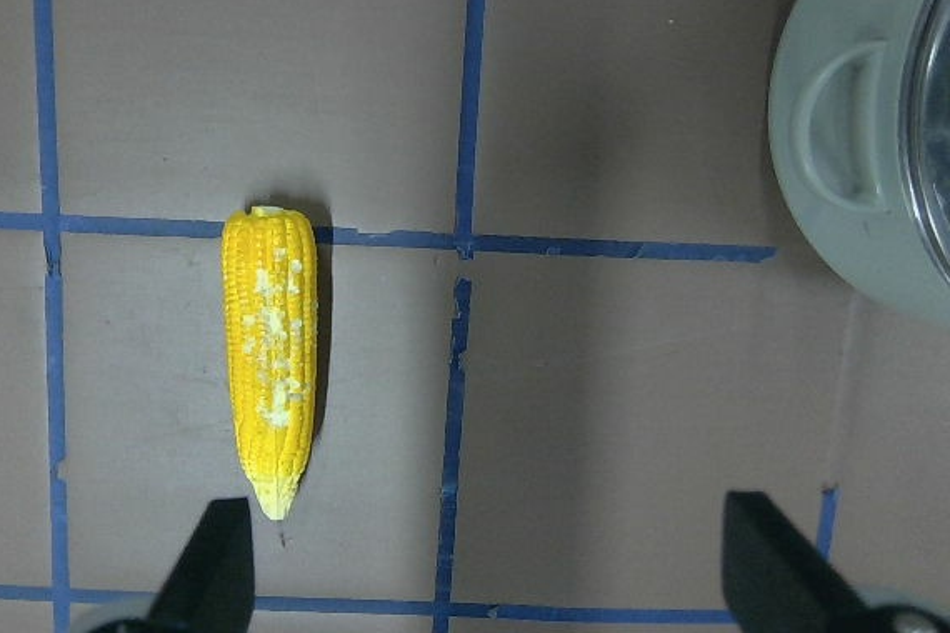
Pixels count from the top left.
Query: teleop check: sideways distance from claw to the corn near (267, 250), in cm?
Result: Roughly 9.4 cm left for the corn near (267, 250).
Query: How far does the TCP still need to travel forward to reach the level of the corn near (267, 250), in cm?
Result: 24.6 cm or so.
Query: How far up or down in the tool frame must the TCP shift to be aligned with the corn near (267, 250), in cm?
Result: Move the gripper 2.2 cm up.
